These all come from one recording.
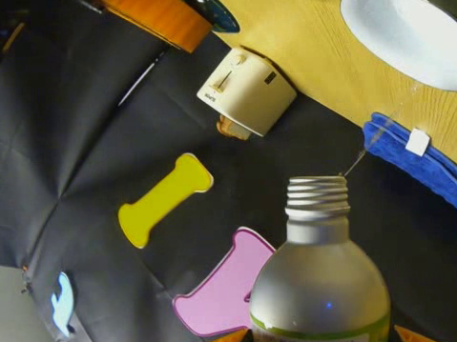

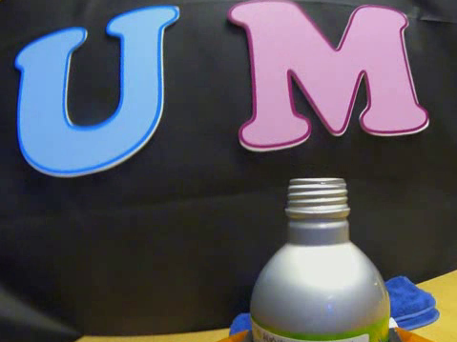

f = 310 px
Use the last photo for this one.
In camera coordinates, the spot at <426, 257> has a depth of 0.503 m.
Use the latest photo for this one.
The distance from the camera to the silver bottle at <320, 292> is 0.096 m.
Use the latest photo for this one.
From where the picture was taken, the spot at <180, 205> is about 0.485 m away.
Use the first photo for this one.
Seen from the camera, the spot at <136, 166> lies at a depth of 0.794 m.
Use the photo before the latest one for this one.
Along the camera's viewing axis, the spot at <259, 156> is 0.741 m out.
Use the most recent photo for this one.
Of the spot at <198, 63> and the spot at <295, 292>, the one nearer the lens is the spot at <295, 292>.
